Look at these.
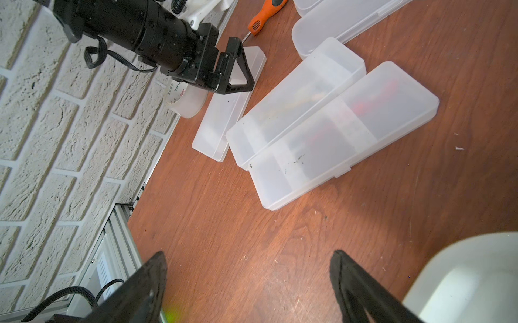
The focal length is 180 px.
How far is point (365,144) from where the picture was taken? 7.6 inches
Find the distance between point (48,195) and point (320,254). 21.8 inches
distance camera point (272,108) 10.9 inches
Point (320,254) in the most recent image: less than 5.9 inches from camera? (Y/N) N
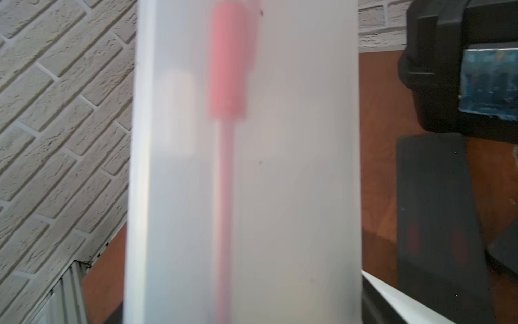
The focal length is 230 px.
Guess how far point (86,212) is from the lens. 23.7 inches
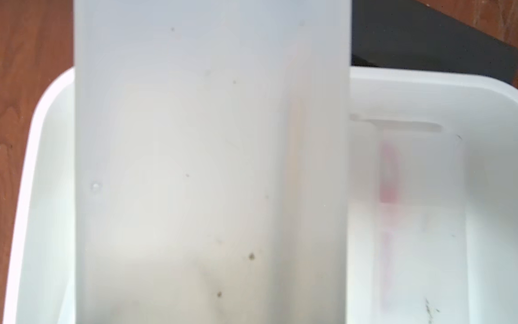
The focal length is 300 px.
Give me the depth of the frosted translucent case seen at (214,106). 2.9 inches
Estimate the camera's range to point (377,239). 10.2 inches
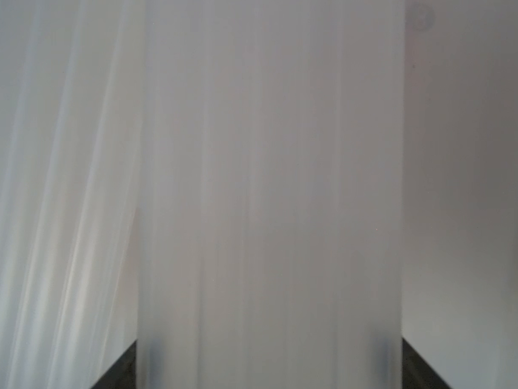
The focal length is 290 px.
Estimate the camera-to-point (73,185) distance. 4.6 inches
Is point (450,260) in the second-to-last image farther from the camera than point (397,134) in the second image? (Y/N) N
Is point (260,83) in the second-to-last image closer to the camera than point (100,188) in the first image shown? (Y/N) Y
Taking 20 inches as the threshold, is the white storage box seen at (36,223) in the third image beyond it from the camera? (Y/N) N
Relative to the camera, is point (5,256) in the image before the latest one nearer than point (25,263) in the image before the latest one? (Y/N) N
